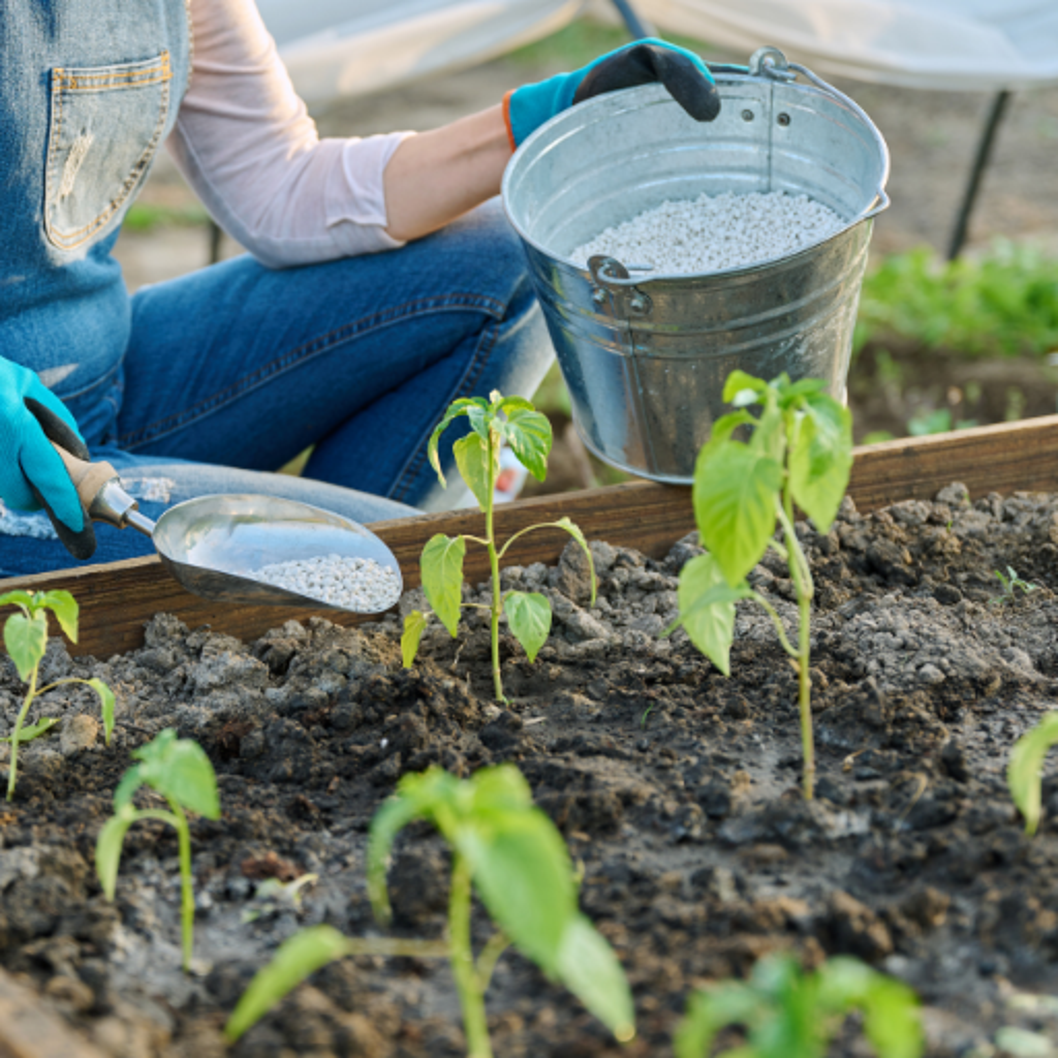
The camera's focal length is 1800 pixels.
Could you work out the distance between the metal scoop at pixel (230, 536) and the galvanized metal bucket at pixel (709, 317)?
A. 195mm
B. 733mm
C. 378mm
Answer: C.
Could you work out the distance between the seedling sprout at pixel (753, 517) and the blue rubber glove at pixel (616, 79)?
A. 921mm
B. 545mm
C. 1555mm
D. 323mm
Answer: B.
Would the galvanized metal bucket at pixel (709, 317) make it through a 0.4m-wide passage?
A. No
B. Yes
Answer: B.
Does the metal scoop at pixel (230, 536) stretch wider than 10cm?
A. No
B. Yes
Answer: A.
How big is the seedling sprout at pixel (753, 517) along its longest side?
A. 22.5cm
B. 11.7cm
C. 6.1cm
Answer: A.
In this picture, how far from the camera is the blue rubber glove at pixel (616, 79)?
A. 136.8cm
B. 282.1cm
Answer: A.
